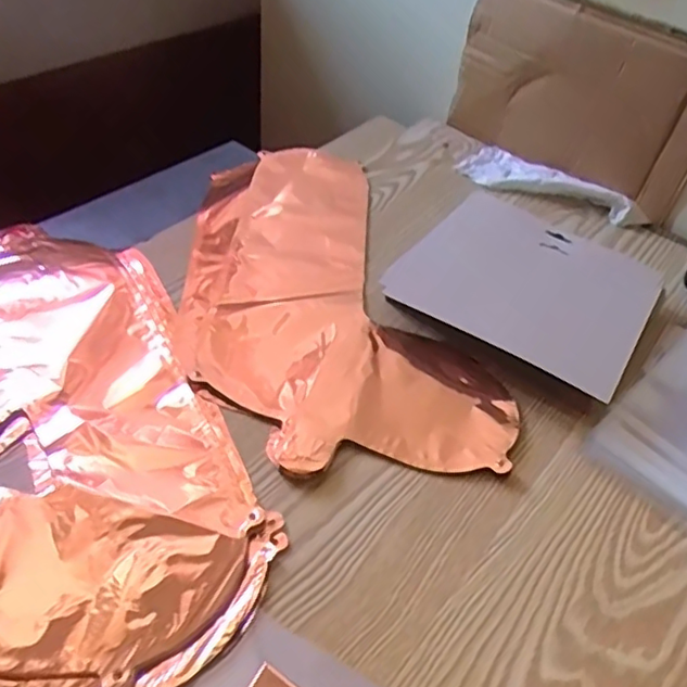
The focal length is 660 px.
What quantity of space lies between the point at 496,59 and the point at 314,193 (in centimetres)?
28.2

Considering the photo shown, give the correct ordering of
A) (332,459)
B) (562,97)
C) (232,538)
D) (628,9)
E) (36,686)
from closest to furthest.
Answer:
(36,686) < (232,538) < (332,459) < (628,9) < (562,97)

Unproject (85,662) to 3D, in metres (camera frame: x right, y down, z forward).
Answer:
(-0.137, 0.170, 0.349)

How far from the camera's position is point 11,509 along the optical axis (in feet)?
1.328

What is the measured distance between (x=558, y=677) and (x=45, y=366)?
412 millimetres

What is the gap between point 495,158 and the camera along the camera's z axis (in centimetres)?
78.5

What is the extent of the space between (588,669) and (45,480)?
35.2cm

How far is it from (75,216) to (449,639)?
549 millimetres

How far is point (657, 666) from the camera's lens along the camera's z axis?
1.262 feet

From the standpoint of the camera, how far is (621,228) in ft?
2.348

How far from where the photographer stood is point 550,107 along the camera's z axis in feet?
2.459

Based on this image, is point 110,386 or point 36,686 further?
point 110,386

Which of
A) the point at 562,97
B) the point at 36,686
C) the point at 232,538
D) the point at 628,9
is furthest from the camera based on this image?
the point at 562,97

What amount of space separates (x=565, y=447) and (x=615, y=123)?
15.83 inches

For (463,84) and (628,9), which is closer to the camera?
(628,9)

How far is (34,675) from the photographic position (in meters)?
0.345

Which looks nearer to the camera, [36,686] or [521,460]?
[36,686]

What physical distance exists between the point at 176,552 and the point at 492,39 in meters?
0.666

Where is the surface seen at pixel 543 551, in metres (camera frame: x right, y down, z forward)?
(0.129, 0.135, 0.429)

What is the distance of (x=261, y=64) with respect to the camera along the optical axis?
1082mm

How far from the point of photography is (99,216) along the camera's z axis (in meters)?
0.712

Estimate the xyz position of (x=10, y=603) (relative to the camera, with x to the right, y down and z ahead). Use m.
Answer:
(-0.186, 0.145, 0.364)

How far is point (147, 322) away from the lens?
0.533 metres
